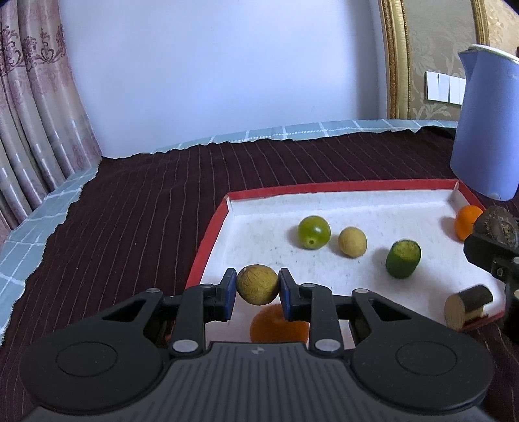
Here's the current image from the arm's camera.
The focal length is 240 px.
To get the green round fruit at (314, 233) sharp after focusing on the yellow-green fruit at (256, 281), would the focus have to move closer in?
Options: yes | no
no
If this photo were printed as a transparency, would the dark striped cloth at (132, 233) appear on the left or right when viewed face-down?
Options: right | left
right
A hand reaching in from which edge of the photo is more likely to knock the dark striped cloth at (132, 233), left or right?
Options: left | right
left
